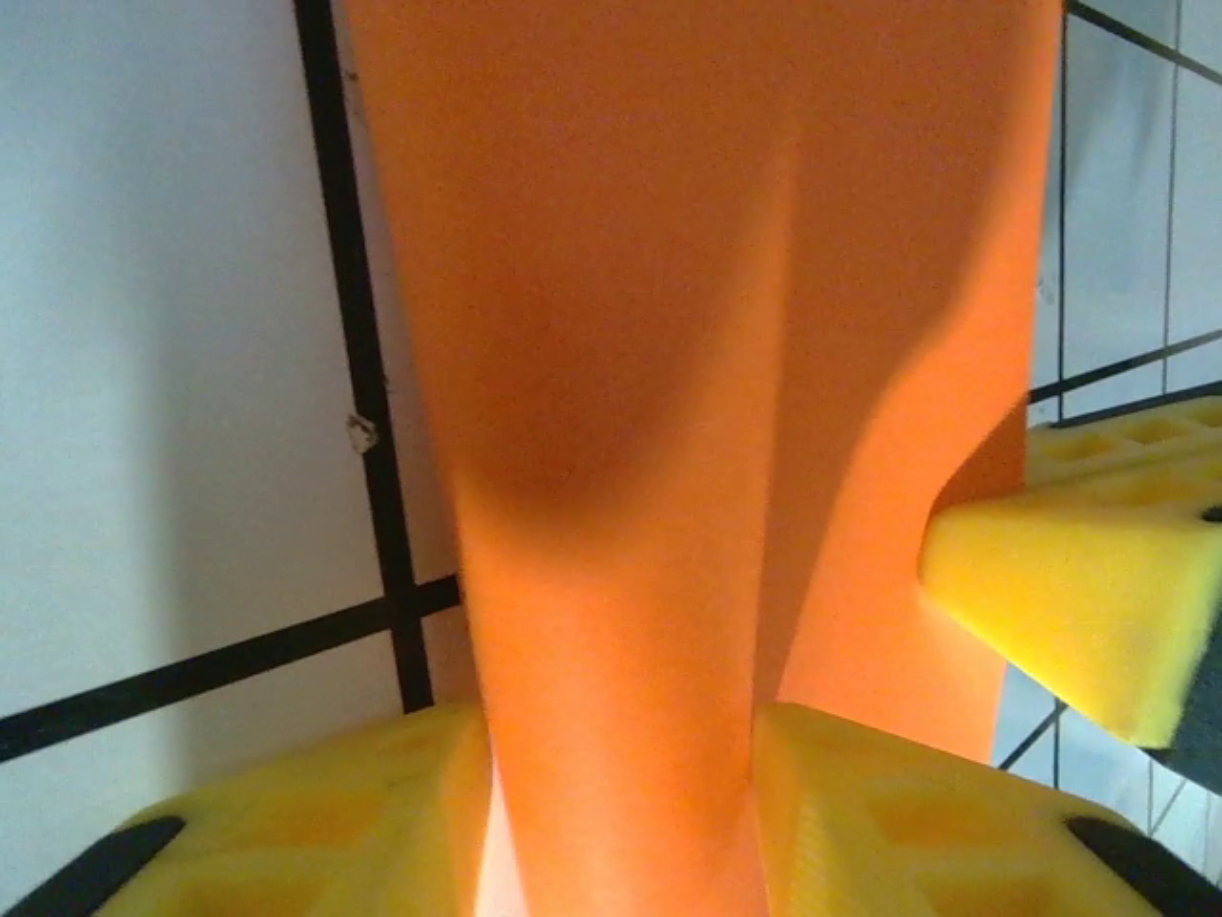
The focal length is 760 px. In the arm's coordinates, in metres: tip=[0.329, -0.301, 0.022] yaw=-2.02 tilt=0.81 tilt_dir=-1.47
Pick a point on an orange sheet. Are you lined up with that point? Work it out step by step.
Orange sheet: at (652, 434)
Going straight down, the gripper lands at: (615, 736)
Error right in the image ≈ 0.004 m
Error up in the image ≈ 0.038 m
Image right, in the arm's axes = (cos(yaw), sin(yaw)) = (cos(-2.02), sin(-2.02)) = (-0.434, -0.901)
Image up, in the arm's axes = (-sin(yaw), cos(yaw)) = (0.901, -0.434)
Move = error right · image right + error up · image up = 0.004 · (-0.434, -0.901) + 0.038 · (0.901, -0.434) = (0.033, -0.020) m
Target = tip + move = (0.329, -0.301) + (0.033, -0.020) = (0.362, -0.321) m
Distance to move = √(0.033² + (-0.020)²) = 0.039 m
Lined up (within 0.02 m)? 0.039 ≥ 0.02, so no
